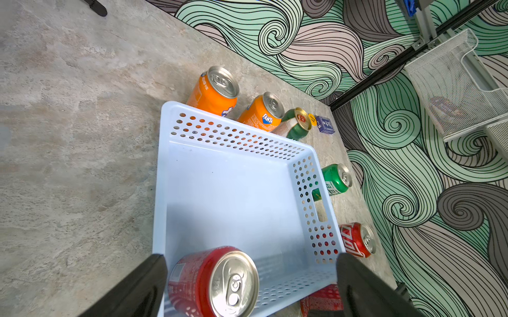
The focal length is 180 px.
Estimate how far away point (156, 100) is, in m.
0.32
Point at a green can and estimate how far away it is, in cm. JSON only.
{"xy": [337, 175], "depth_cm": 38.9}
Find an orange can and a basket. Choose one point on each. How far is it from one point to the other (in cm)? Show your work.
Orange can: pixel (214, 96), depth: about 25.9 cm
Basket: pixel (239, 177), depth: about 35.7 cm
Gap across the image: about 12.3 cm
Depth gap = 35.7 - 25.9 = 9.8 cm
Distance = sqrt(gap across the image^2 + depth gap^2) = sqrt(12.3^2 + 9.8^2) = 15.7 cm
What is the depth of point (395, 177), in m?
0.69
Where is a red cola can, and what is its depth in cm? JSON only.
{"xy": [357, 233], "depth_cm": 35.1}
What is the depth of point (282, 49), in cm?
59.8
